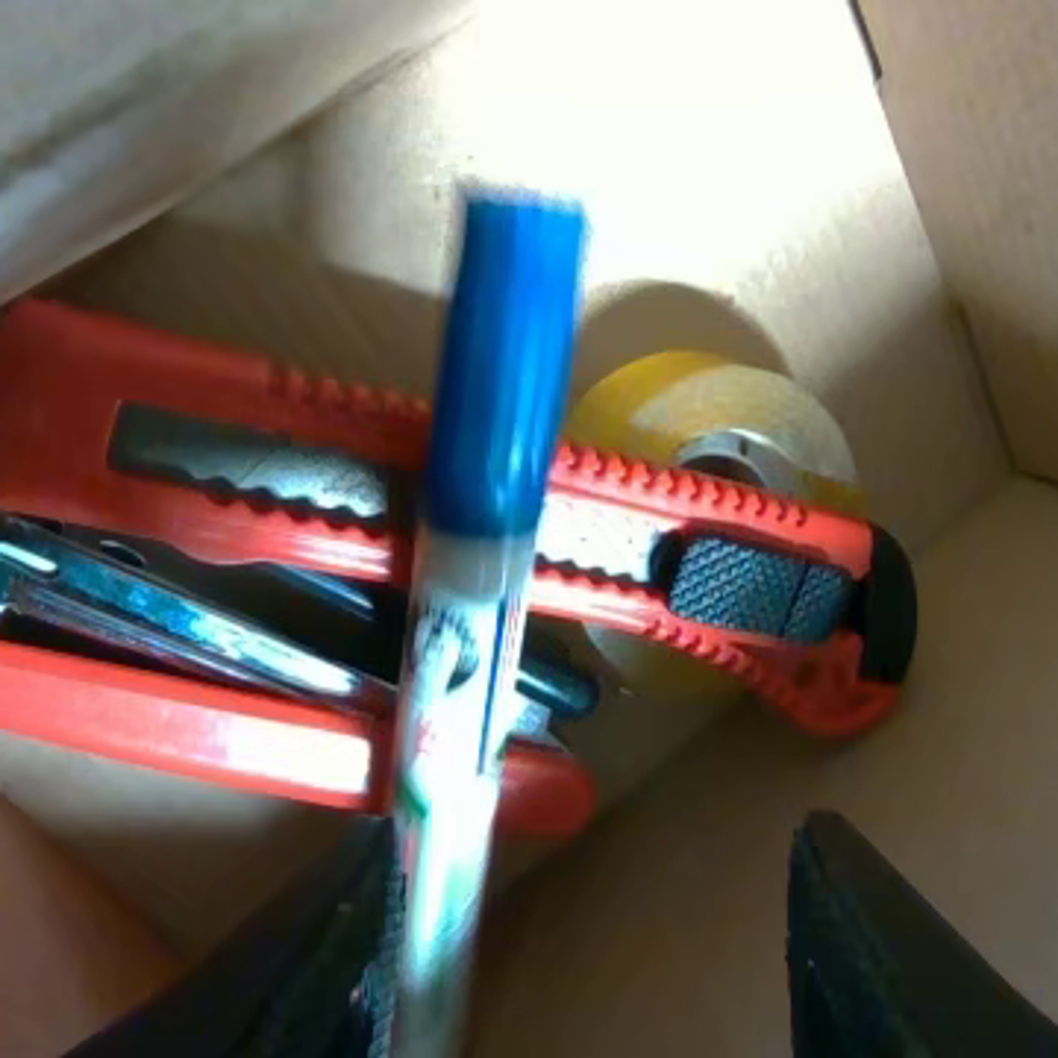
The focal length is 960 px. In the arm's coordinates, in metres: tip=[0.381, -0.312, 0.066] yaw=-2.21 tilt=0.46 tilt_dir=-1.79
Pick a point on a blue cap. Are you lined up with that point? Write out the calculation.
Blue cap: pixel (524, 233)
Where the gripper would land: (499, 767)
Gap right in the image ~ 0.004 m
Gap up in the image ~ 0.062 m
Image right, in the arm's axes = (cos(yaw), sin(yaw)) = (cos(-2.21), sin(-2.21)) = (-0.597, -0.803)
Image up, in the arm's axes = (-sin(yaw), cos(yaw)) = (0.803, -0.597)
Move = gap right * image right + gap up * image up = 0.004 * (-0.597, -0.803) + 0.062 * (0.803, -0.597) = (0.047, -0.040) m
New position = tip + move = (0.381, -0.312) + (0.047, -0.040) = (0.428, -0.352) m
Distance to move = sqrt(0.047**2 + (-0.040)**2) = 0.062 m
Lined up (within 0.02 m)? 0.062 >= 0.02, so no
